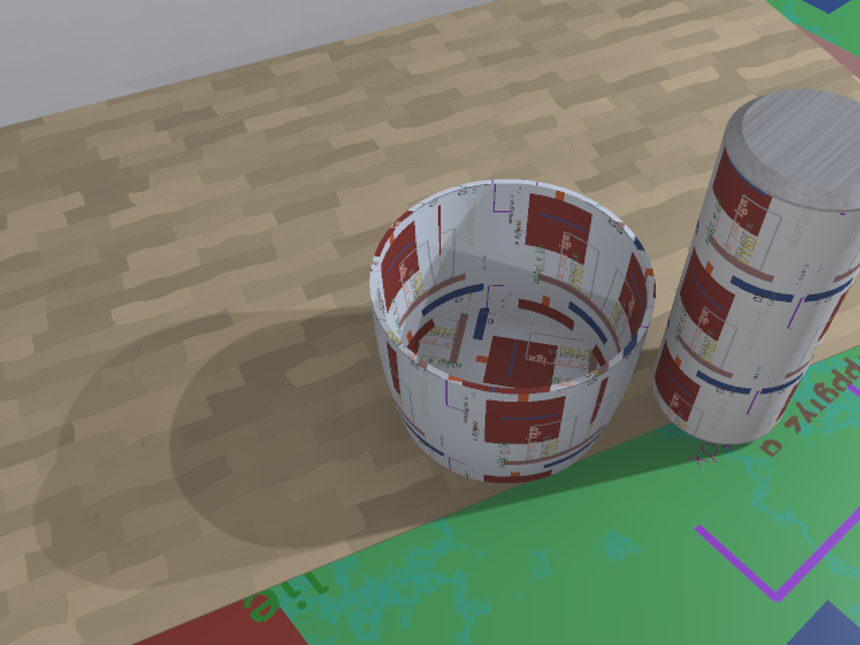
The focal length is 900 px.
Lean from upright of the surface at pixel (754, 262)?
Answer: 0 degrees
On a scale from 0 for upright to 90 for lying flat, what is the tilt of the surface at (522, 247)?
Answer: 5 degrees
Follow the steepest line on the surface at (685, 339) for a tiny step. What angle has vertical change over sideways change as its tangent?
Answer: 90 degrees
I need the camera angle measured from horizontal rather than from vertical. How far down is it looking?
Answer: 51 degrees
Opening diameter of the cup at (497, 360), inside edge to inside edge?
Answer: 9.5 centimeters
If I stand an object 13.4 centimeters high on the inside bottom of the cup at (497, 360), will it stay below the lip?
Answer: nope
